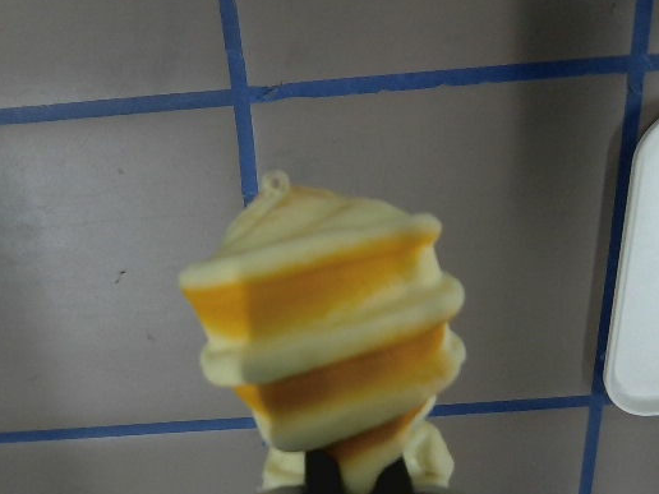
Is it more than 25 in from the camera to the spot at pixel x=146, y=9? Nope.
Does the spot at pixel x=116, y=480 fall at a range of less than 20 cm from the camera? Nope.
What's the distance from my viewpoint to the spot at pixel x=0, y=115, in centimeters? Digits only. 35.5
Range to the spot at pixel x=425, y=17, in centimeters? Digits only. 34.5
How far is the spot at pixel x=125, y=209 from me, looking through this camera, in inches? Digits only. 15.0
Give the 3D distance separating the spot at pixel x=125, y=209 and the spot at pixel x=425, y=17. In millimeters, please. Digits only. 220
